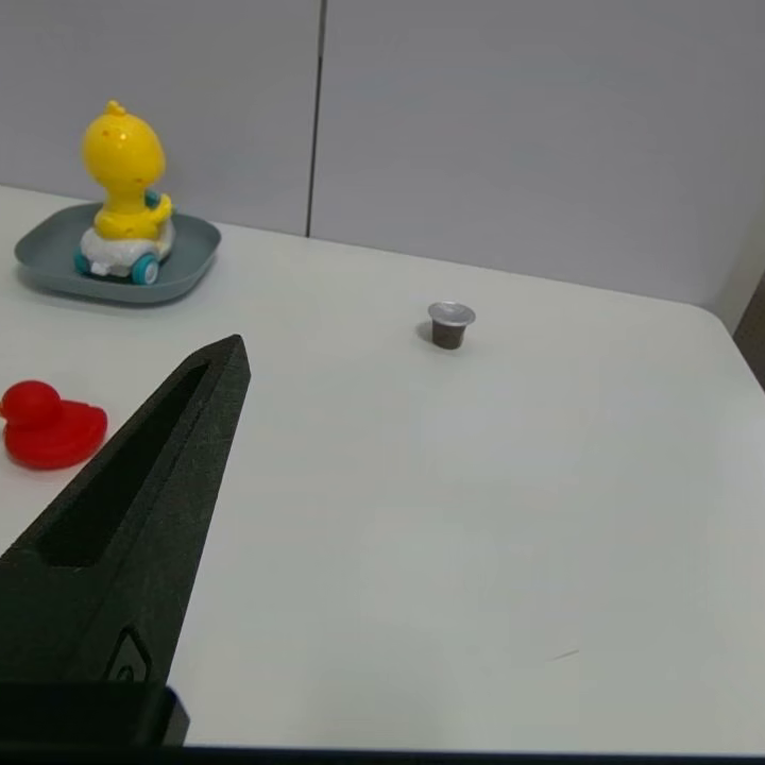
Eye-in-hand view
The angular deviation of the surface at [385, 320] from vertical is 90°.
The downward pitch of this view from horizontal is 36°.
